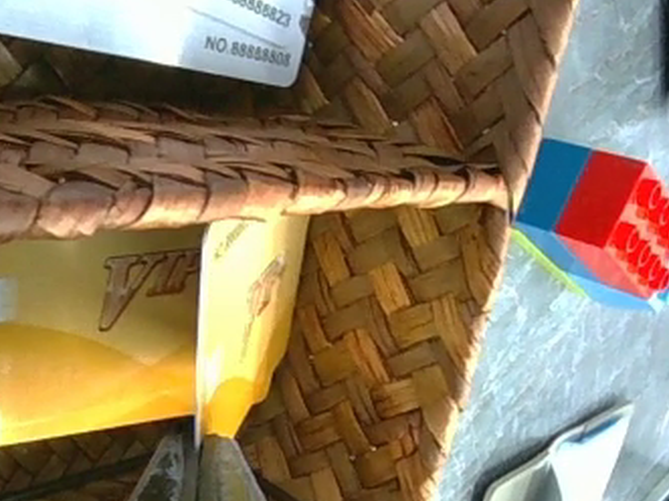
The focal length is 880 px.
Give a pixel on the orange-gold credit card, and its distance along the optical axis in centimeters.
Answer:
(49,340), 16.2 centimeters

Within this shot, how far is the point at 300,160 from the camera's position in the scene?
152mm

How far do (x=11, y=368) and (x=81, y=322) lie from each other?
0.017m

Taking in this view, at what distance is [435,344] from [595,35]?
0.207 m

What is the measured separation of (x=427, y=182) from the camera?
153 millimetres

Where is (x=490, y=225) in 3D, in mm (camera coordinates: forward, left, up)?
(180, -30, 5)

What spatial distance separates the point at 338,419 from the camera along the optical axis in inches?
8.21

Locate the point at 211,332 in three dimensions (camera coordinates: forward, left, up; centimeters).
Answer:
(18.4, 2.7, -1.7)

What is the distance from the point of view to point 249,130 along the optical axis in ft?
0.577

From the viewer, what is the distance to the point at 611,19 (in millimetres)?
360

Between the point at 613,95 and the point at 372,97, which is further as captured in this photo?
the point at 613,95

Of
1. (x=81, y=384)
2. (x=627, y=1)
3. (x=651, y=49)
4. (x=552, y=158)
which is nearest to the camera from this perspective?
(x=81, y=384)

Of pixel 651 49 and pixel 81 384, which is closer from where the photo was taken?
pixel 81 384

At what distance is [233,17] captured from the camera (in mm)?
176

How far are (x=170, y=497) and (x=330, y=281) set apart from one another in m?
0.107

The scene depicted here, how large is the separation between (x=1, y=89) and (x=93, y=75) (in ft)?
0.076

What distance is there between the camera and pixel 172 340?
186mm

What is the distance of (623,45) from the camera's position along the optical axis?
0.375 meters
